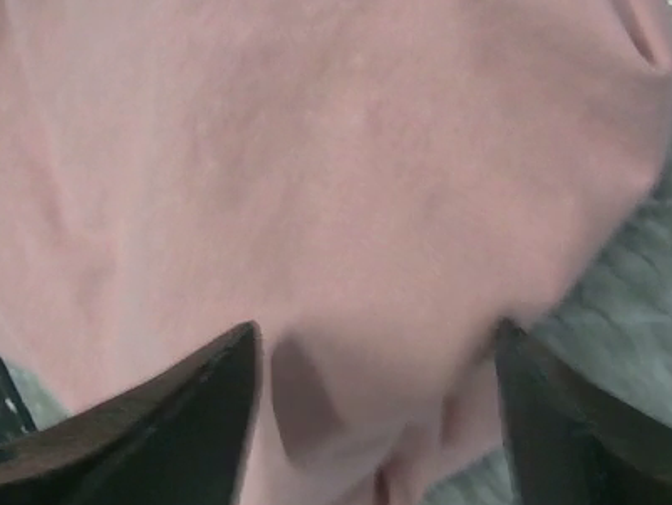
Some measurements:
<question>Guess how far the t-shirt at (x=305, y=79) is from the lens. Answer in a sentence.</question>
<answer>The camera is 15.0 cm from the t-shirt at (x=305, y=79).</answer>
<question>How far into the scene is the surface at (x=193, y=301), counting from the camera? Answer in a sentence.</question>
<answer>That's 16.9 cm.</answer>
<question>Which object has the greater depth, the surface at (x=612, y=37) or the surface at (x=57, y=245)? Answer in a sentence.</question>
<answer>That's the surface at (x=57, y=245).</answer>
